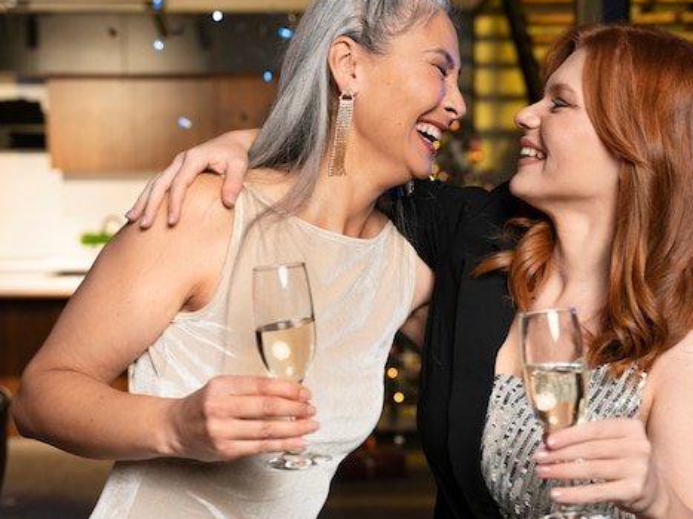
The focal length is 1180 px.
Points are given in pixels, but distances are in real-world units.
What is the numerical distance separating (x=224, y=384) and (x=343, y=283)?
664 mm

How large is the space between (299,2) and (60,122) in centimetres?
198

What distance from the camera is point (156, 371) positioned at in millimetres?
1769

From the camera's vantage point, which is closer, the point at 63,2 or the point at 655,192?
the point at 655,192

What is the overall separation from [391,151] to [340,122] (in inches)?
3.8

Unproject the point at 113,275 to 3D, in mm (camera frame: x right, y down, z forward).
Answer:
(-332, 22, 1695)

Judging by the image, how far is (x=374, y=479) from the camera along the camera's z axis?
21.4 feet

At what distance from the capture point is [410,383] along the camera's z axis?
6.59 metres

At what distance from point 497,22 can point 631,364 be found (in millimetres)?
7766

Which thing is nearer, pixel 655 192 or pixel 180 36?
pixel 655 192

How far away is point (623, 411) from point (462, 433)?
26 cm

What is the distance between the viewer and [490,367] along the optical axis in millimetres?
1917

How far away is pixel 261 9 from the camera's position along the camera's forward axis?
30.0 feet

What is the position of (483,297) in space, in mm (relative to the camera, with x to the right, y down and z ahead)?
(231, 64, 1995)

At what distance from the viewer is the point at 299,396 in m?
1.33

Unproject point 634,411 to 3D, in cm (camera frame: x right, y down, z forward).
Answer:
(44, 23, 178)

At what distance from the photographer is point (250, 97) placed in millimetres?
8746

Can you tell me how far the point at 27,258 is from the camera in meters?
9.33

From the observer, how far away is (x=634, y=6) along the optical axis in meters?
7.32

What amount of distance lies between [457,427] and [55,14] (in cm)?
753

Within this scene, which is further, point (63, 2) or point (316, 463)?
point (63, 2)

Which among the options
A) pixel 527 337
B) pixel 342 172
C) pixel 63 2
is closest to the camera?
pixel 527 337

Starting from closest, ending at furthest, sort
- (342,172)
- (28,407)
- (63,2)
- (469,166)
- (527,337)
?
(527,337)
(28,407)
(342,172)
(469,166)
(63,2)
